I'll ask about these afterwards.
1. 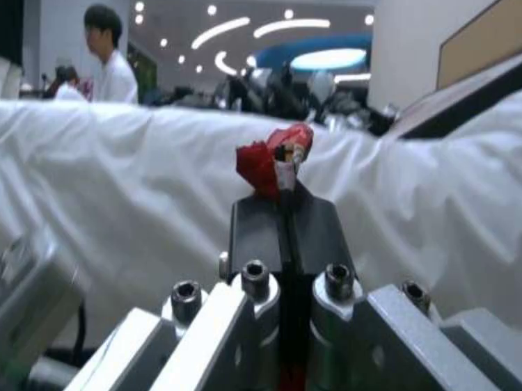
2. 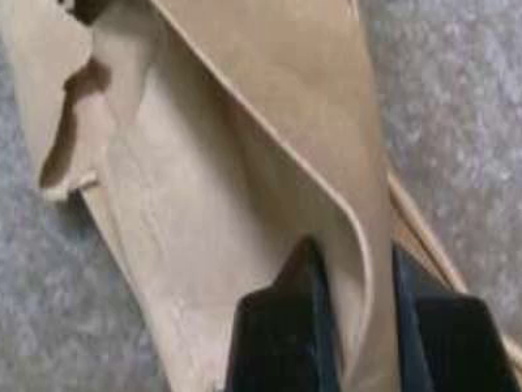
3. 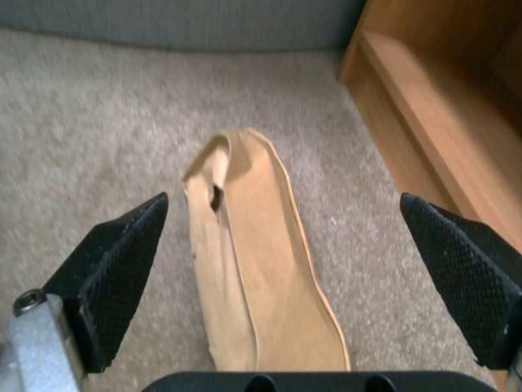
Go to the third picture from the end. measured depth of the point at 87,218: 33 cm
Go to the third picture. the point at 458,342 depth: 32 cm
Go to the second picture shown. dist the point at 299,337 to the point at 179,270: 7 cm
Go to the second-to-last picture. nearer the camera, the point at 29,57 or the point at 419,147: The point at 29,57
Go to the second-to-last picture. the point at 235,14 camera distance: 13 cm
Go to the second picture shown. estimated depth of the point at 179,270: 17 cm
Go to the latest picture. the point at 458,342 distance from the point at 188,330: 32 cm
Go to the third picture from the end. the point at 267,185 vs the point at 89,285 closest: The point at 267,185
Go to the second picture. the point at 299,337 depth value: 11 cm
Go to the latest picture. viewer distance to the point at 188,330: 25 cm
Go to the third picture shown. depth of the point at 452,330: 33 cm
